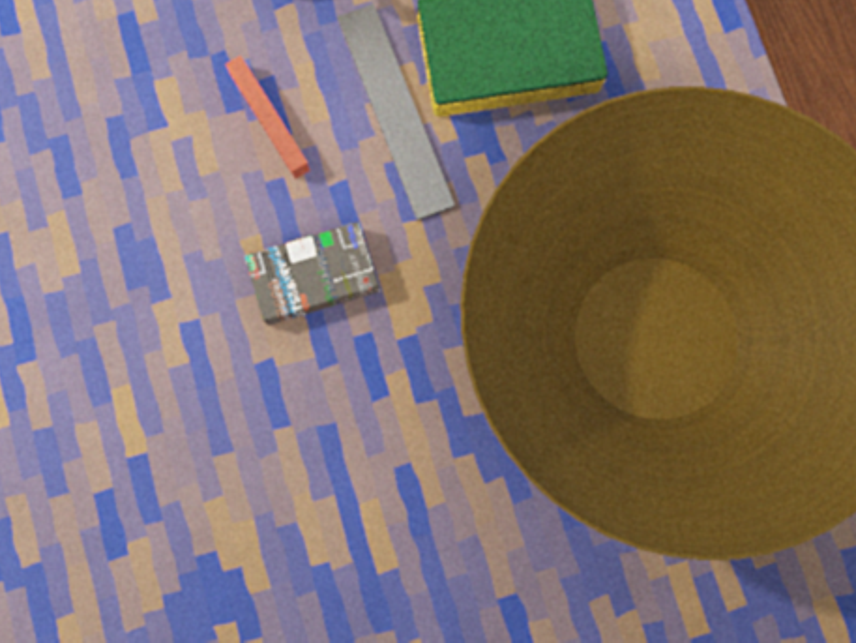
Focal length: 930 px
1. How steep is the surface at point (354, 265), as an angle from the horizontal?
about 0°
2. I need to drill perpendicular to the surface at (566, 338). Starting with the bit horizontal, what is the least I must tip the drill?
about 42°
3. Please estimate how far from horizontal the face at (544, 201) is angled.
about 52°
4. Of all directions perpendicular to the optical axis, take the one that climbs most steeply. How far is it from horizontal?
about 9°
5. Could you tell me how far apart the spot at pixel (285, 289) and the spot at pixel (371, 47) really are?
about 17.3 centimeters
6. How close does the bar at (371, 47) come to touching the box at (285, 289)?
about 3.6 centimeters
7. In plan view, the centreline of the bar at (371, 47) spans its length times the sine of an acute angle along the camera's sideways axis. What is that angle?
about 23°
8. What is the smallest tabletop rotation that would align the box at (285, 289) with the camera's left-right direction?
about 17°
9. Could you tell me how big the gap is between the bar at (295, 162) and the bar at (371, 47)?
about 5.3 centimeters
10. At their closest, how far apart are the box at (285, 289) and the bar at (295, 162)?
about 4.4 centimeters
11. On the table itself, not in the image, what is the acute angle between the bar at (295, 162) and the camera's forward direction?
about 34°
